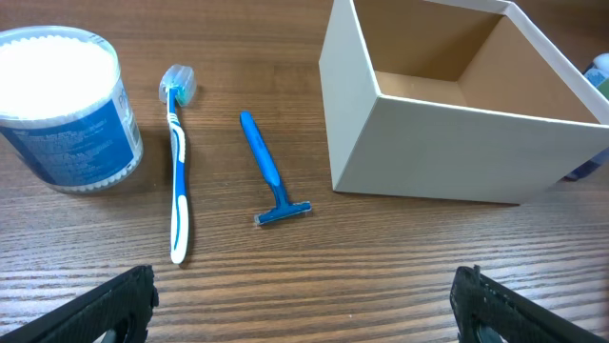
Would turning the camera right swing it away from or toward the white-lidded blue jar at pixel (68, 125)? away from
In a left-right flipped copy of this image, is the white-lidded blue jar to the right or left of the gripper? right
